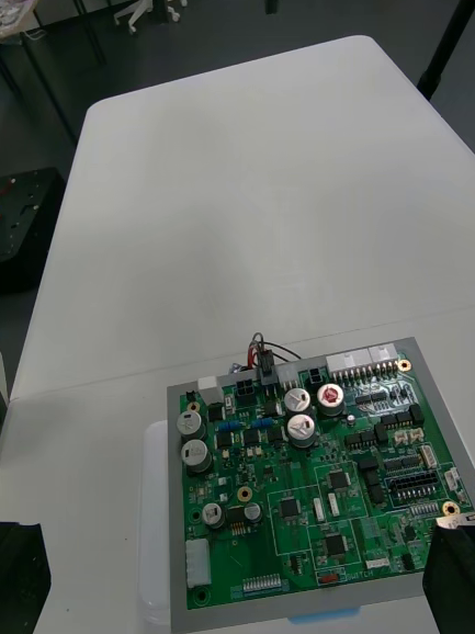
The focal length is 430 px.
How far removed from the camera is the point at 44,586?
0.096 meters

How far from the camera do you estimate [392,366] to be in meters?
0.306

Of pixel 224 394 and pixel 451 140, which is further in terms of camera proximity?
pixel 451 140

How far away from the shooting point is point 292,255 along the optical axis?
2.008 ft

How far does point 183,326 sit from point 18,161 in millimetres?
2594

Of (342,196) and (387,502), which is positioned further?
(342,196)

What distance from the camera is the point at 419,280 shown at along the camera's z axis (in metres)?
0.539

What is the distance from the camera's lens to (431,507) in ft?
0.809

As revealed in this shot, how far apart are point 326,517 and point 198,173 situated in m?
0.675

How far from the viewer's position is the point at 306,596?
0.233 metres

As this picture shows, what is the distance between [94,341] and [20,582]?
518 mm

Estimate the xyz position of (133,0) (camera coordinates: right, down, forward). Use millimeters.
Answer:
(-951, -2889, 3982)

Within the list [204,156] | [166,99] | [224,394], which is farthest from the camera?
[166,99]

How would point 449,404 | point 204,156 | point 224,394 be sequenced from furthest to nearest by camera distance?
point 204,156
point 449,404
point 224,394

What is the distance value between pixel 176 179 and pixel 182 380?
442 millimetres

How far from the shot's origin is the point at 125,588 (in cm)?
37.5

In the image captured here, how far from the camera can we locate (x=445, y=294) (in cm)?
51.7

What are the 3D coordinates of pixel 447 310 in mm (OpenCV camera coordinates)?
(245, -7, 501)

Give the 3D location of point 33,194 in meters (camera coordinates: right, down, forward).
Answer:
(-0.932, -0.559, 1.982)

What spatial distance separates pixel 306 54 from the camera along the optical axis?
1045 millimetres

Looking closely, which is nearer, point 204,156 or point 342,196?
point 342,196

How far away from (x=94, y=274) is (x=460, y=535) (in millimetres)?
649
